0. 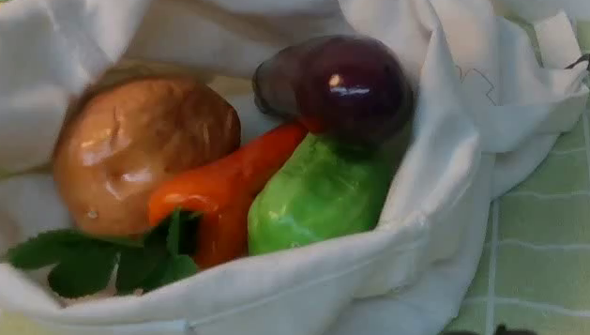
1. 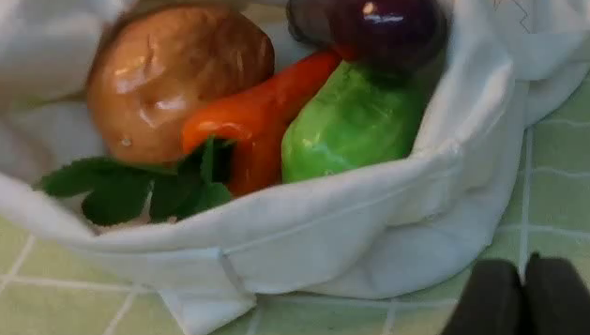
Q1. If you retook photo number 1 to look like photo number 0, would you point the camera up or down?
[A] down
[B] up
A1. [B]

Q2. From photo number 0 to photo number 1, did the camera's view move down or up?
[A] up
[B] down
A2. [B]

